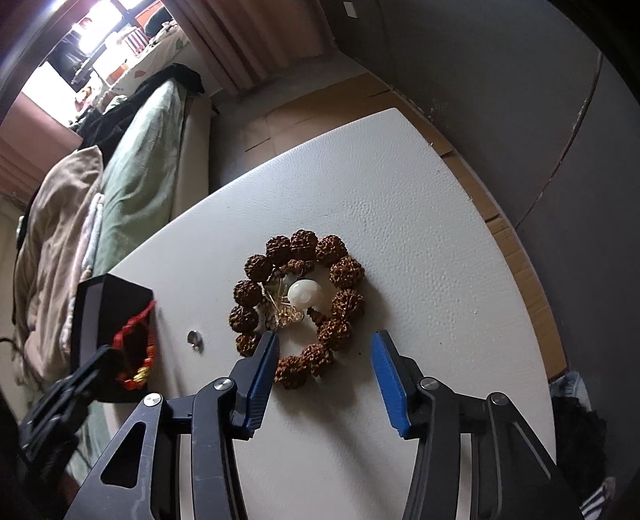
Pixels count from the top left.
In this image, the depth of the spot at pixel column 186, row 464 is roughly 14.1 centimeters.
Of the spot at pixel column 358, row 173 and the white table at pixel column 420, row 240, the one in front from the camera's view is the white table at pixel column 420, row 240.
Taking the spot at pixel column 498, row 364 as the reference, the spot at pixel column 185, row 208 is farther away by 48.2 centimeters.
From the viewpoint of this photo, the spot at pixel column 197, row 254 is 19.8 centimeters away.
